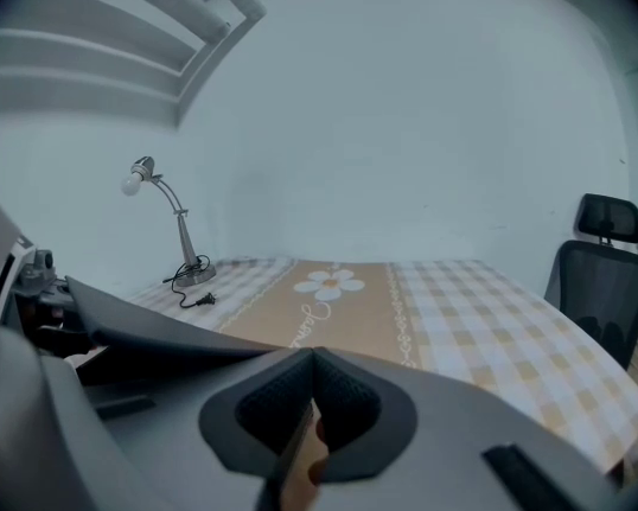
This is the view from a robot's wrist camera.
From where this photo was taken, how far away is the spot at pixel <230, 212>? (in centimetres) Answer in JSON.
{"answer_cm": 67.7}
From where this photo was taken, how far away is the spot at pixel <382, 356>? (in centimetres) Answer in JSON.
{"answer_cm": 21.1}
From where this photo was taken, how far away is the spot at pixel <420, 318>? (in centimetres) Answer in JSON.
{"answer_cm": 27.6}
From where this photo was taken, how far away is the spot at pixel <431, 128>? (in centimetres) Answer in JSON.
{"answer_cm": 43.0}
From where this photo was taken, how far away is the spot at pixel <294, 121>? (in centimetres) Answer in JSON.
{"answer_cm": 52.0}
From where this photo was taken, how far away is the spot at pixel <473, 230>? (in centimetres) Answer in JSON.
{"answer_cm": 47.7}
